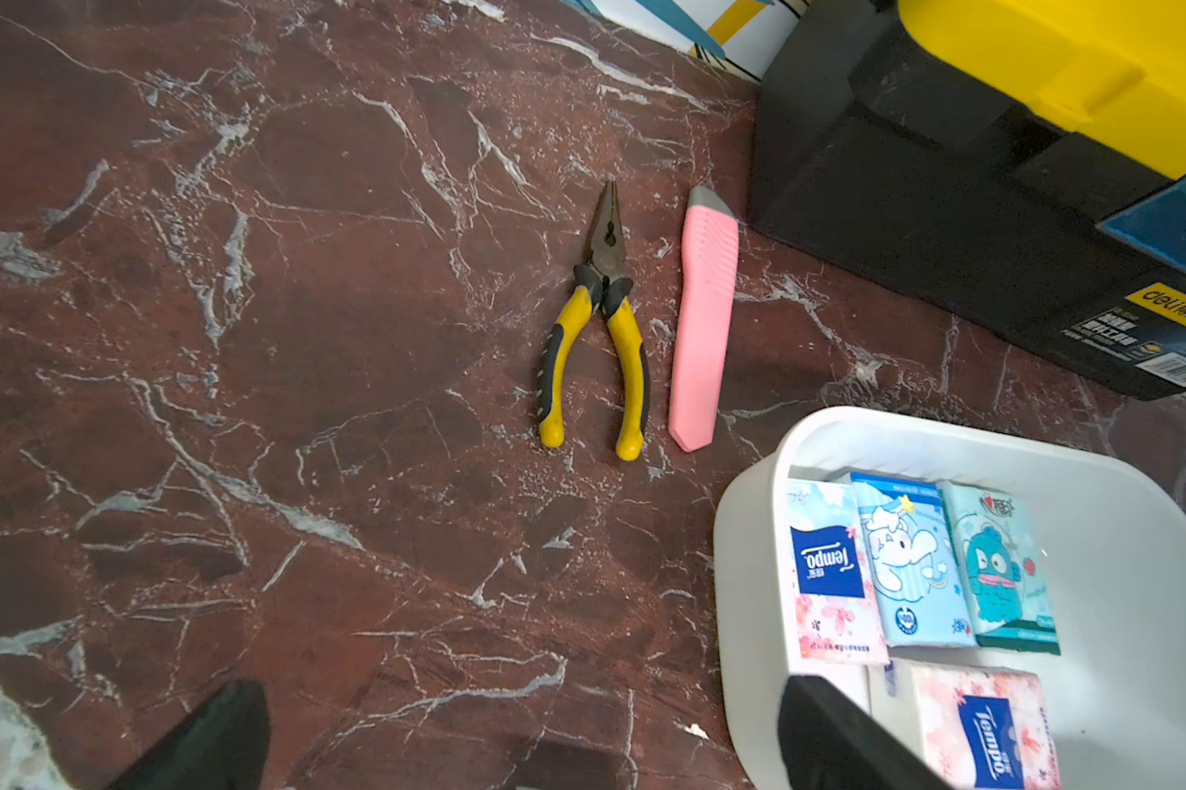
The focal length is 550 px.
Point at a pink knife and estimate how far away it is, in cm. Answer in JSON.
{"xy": [710, 237], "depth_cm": 32.0}
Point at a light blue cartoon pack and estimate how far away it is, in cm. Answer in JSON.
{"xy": [920, 594], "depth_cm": 25.2}
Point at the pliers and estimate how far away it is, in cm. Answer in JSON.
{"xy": [601, 278], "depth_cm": 29.5}
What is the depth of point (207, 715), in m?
0.081
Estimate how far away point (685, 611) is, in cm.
25.4
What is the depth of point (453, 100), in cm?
32.6
